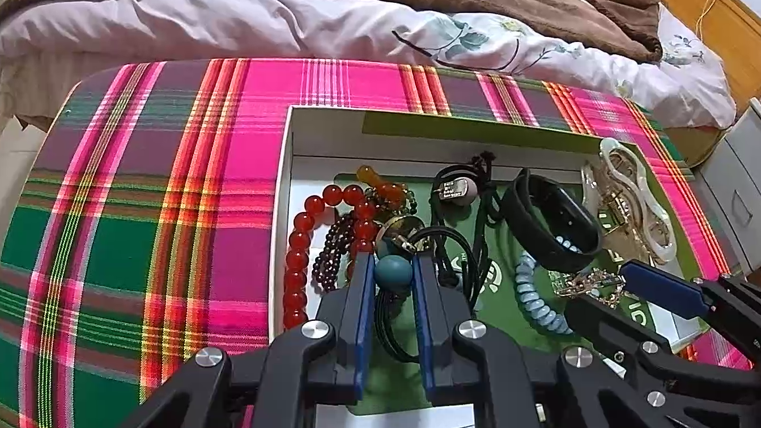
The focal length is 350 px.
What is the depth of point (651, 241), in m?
0.160
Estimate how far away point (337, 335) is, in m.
0.078
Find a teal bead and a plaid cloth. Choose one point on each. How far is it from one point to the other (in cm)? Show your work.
Teal bead: pixel (391, 269), depth ≈ 10.8 cm
Plaid cloth: pixel (136, 249), depth ≈ 12.6 cm
Offset across the image ≈ 11.9 cm
Depth offset = 12.6 - 10.8 = 1.8 cm
Distance = sqrt(offset across the image^2 + depth offset^2) = sqrt(11.9^2 + 1.8^2) = 12.0 cm
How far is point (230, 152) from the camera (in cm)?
17.5
